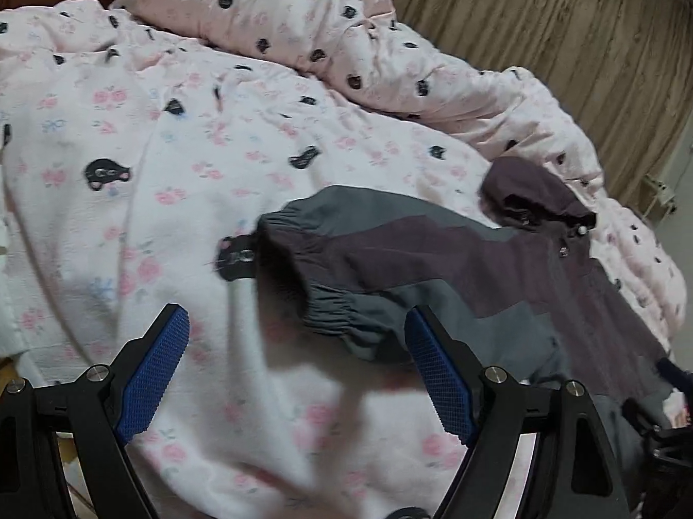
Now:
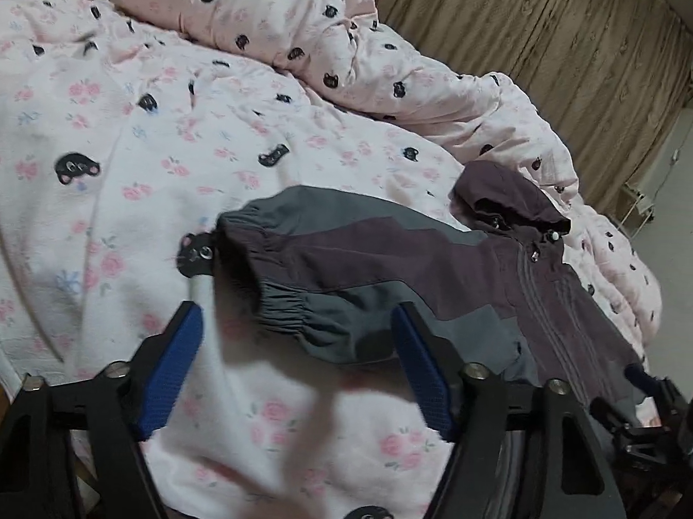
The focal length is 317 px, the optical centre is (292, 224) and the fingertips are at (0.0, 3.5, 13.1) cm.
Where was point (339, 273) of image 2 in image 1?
[381, 272]
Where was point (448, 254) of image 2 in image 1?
[480, 251]
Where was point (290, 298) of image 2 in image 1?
[336, 300]
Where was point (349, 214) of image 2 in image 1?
[384, 214]
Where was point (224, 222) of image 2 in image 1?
[265, 224]
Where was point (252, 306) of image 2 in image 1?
[297, 308]
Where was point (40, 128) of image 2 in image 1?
[67, 135]
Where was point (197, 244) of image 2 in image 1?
[236, 247]
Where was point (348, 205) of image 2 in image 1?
[383, 204]
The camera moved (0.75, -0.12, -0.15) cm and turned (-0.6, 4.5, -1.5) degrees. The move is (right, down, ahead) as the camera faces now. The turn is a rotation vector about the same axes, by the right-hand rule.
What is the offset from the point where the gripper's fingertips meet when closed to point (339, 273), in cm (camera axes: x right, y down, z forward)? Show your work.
Match in image 1: (381, 272)
Lens distortion: too large to triangulate
Depth by eye ≈ 13.8 cm
Right of the camera = (x - centre x) × depth / focal length = (339 - 292) × 13.8 / 317 = 2.0 cm
Down from the camera = (y - centre y) × depth / focal length = (273 - 224) × 13.8 / 317 = 2.1 cm
Offset = (right, down, depth) - fingertips = (2.0, 2.1, 13.8) - (0.0, 3.5, 13.1) = (2.0, -1.4, 0.7) cm
Between the fingers? maybe
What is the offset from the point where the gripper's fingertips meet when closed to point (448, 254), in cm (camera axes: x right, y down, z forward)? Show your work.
Match in image 1: (480, 251)
Lens distortion: too large to triangulate
Depth by eye ≈ 22.8 cm
Right of the camera ≈ 12.2 cm
Down from the camera ≈ 2.4 cm
Offset = (right, down, depth) - fingertips = (12.2, 2.4, 22.8) - (0.0, 3.5, 13.1) = (12.2, -1.1, 9.7) cm
Between the fingers? no
